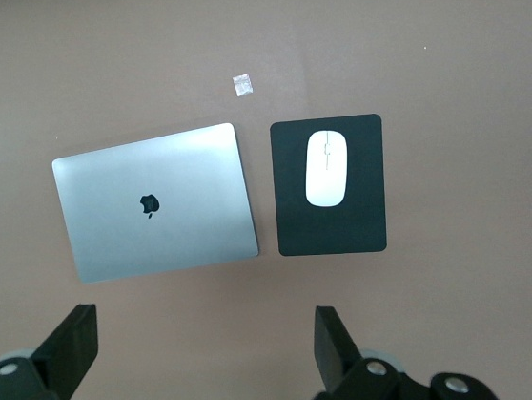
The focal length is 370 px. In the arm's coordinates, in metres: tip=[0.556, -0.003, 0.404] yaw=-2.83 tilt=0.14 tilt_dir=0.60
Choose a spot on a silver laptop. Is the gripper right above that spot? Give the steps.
Silver laptop: pixel (155, 204)
Spot straight below the gripper: (258, 181)
Error right in the picture ≈ -0.161 m
Error up in the picture ≈ -0.035 m
Picture right, in the arm's axes = (cos(yaw), sin(yaw)) = (cos(-2.83), sin(-2.83)) = (-0.952, -0.307)
Picture up, in the arm's axes = (-sin(yaw), cos(yaw)) = (0.307, -0.952)
Move = error right * picture right + error up * picture up = -0.161 * (-0.952, -0.307) + (-0.035) * (0.307, -0.952) = (0.143, 0.083) m
Goal = tip + move = (0.556, -0.003) + (0.143, 0.083) = (0.699, 0.080) m
Distance to move = sqrt(0.143^2 + 0.083^2) = 0.165 m
Lined up (within 0.02 m)? 0.165 >= 0.02, so no
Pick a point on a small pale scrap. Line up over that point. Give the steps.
Small pale scrap: pixel (242, 84)
Spot straight below the gripper: (258, 181)
Error right in the picture ≈ -0.023 m
Error up in the picture ≈ 0.146 m
Picture right, in the arm's axes = (cos(yaw), sin(yaw)) = (cos(-2.83), sin(-2.83)) = (-0.952, -0.307)
Picture up, in the arm's axes = (-sin(yaw), cos(yaw)) = (0.307, -0.952)
Move = error right * picture right + error up * picture up = -0.023 * (-0.952, -0.307) + 0.146 * (0.307, -0.952) = (0.067, -0.132) m
Goal = tip + move = (0.556, -0.003) + (0.067, -0.132) = (0.623, -0.135) m
Distance to move = sqrt(0.067^2 + (-0.132)^2) = 0.148 m
Lined up to begin with (within 0.02 m)? 0.148 >= 0.02, so no
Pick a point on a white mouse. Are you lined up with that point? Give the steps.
White mouse: pixel (327, 149)
Spot straight below the gripper: (258, 181)
Error right in the picture ≈ 0.103 m
Error up in the picture ≈ 0.048 m
Picture right, in the arm's axes = (cos(yaw), sin(yaw)) = (cos(-2.83), sin(-2.83)) = (-0.952, -0.307)
Picture up, in the arm's axes = (-sin(yaw), cos(yaw)) = (0.307, -0.952)
Move = error right * picture right + error up * picture up = 0.103 * (-0.952, -0.307) + 0.048 * (0.307, -0.952) = (-0.083, -0.077) m
Goal = tip + move = (0.556, -0.003) + (-0.083, -0.077) = (0.473, -0.080) m
Distance to move = sqrt((-0.083)^2 + (-0.077)^2) = 0.113 m
Lined up (within 0.02 m)? 0.113 >= 0.02, so no
